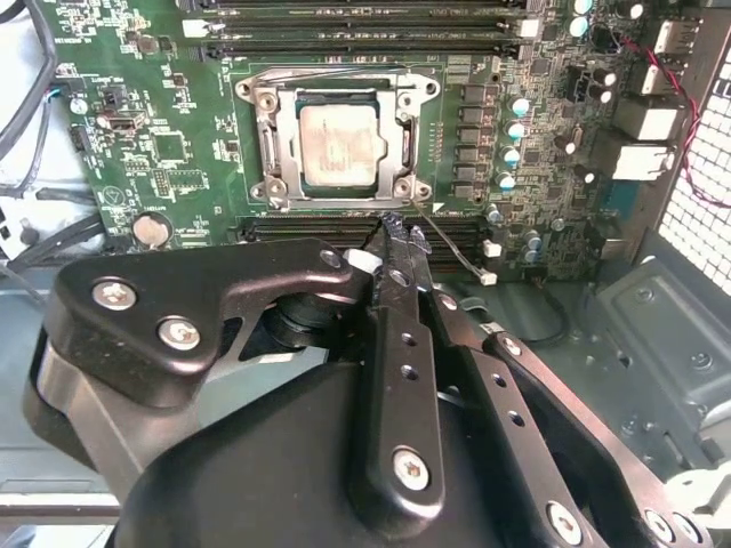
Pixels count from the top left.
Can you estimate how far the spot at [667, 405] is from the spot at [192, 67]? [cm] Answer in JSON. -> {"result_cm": 26.3}
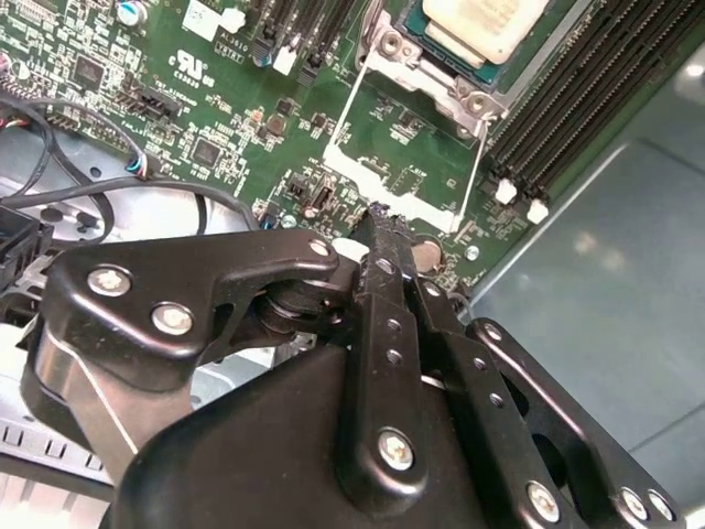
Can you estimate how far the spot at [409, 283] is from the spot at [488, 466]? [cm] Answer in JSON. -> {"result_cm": 6.4}
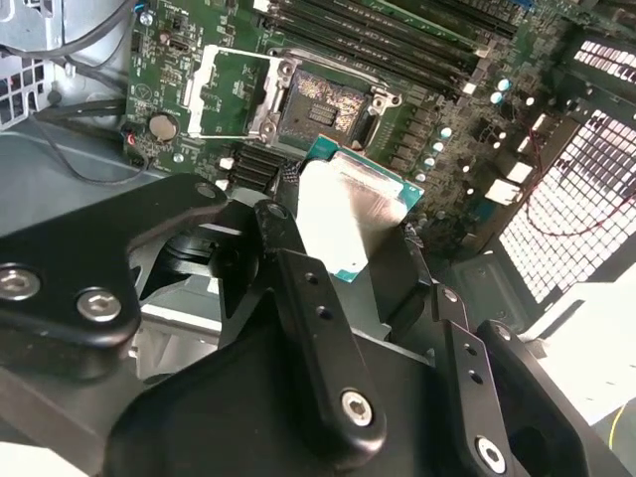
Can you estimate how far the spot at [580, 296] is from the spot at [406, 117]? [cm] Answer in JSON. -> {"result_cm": 16.7}
